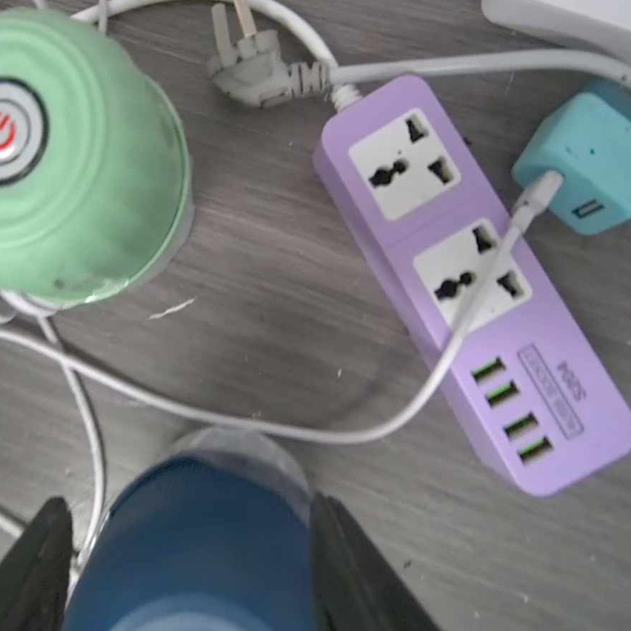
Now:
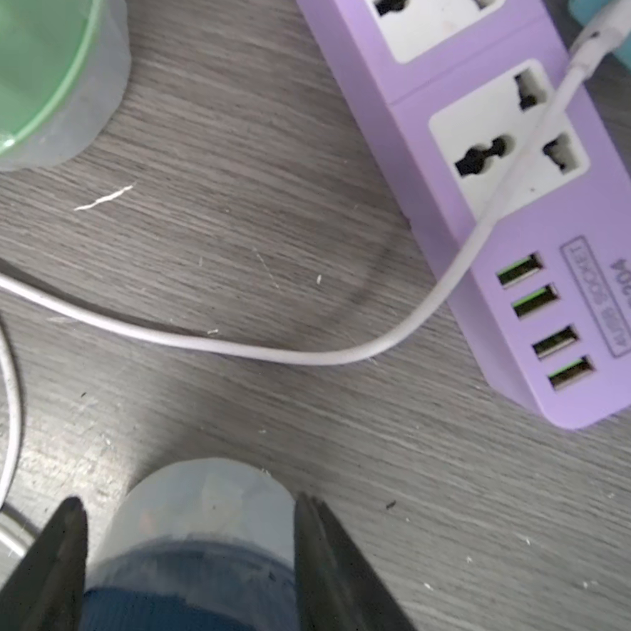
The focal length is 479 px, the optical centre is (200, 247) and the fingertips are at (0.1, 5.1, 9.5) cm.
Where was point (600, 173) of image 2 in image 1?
[541, 299]
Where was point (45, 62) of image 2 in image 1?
[156, 237]
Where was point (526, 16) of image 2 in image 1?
[477, 189]
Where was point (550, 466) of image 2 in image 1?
[538, 531]
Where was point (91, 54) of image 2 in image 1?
[179, 225]
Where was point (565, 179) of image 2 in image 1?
[515, 303]
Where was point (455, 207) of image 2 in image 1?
[436, 322]
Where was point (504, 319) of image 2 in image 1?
[480, 408]
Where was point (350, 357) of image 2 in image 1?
[367, 436]
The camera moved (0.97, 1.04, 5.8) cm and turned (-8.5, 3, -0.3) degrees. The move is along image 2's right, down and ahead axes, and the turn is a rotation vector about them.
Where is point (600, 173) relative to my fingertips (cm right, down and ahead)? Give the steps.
Match in image 1: (541, 299)
Lens distortion: small
Corrected for the turn = (541, 299) rotated by (8.5, -3, 0.3) degrees = (503, 229)
Disparity in x = 503 - 600 = -97 px
Pixels from centre = 503 - 200 = 303 px
Depth = (focal length * move right - pixels from centre * move ahead) / disparity = (479 * 0.97 - 303 * 5.8) / (-97) = (464.63 - 1757.4) / (-97) = -1292.77 / (-97) = 13.3 cm
Right of the camera ~ 11.2 cm
Down from the camera ~ -1.9 cm
Offset = (right, down, depth) - fingertips = (11.2, -1.9, 13.3) - (0.1, 5.1, 9.5) = (11.1, -7.0, 3.8) cm
Would closing now pinch that exact spot? no
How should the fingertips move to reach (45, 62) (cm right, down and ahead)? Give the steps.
Match in image 1: (156, 237)
Lens distortion: small, but non-square pixels can throw off triangulation
Depth ~ 9.8 cm
Right of the camera ~ -3.1 cm
Down from the camera ~ -3.5 cm
Offset = (right, down, depth) - fingertips = (-3.1, -3.5, 9.8) - (0.1, 5.1, 9.5) = (-3.2, -8.6, 0.3) cm
Would closing now pinch that exact spot? no
